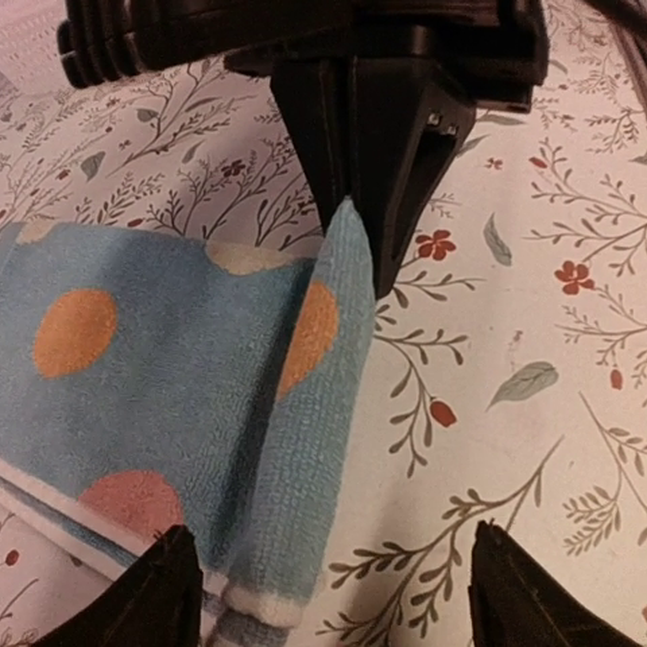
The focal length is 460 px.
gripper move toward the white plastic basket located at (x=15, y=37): Left by 27.6 cm, up by 18.5 cm, forward by 29.4 cm.
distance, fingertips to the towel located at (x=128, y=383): 10.5 cm.
